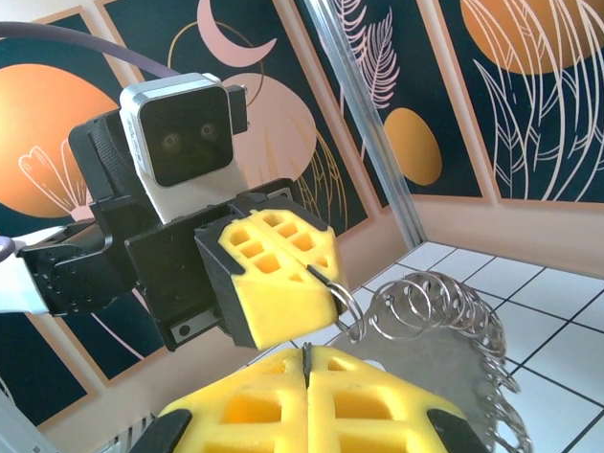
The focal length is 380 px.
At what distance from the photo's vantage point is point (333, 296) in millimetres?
139

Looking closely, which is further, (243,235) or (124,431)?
(124,431)

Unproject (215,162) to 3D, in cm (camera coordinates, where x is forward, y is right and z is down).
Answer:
(18.5, -4.2, -3.1)

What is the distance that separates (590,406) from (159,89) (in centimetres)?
50.7

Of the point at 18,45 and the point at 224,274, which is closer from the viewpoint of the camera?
the point at 224,274

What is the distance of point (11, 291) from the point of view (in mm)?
277

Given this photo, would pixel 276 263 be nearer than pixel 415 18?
Yes

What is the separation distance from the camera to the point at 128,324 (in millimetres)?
737

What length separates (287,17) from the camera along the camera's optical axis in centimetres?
79.0

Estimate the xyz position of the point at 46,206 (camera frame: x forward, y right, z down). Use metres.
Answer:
(0.665, -0.455, -0.036)

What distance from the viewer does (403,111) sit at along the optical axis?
2.560ft

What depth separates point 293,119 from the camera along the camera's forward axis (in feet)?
2.69

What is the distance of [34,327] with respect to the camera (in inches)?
26.66

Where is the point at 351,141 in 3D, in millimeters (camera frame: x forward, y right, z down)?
(878, 115, -197)

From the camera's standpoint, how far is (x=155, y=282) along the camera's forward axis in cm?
17.9

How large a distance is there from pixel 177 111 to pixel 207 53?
662mm

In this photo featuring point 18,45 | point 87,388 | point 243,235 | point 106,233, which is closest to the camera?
point 243,235

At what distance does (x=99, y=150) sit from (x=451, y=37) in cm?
56.6

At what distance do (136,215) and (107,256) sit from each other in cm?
3.7

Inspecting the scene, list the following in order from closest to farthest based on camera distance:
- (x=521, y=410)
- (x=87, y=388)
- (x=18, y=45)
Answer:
(x=521, y=410), (x=18, y=45), (x=87, y=388)

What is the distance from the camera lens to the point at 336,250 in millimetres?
158

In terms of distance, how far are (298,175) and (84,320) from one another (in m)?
0.51

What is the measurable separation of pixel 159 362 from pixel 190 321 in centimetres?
65.4
